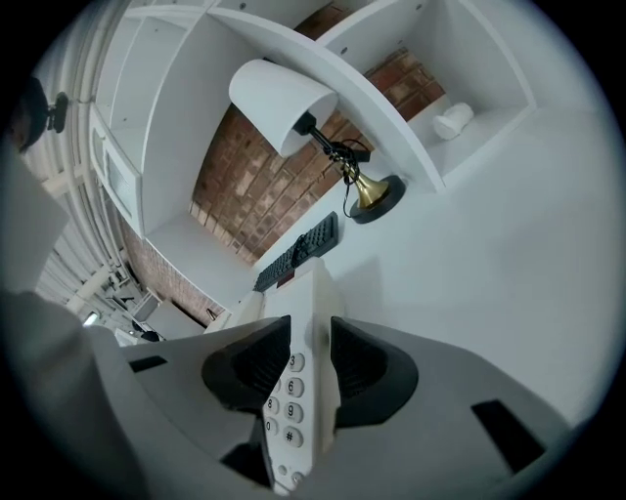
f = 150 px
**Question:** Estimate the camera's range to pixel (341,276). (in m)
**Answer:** 0.237m

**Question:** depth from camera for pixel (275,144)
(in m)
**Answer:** 0.234m

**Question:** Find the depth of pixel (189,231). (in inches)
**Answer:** 22.0in

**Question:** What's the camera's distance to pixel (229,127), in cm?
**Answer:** 41.4cm

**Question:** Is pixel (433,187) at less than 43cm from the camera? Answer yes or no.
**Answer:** yes

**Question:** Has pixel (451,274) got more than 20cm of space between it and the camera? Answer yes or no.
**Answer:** no

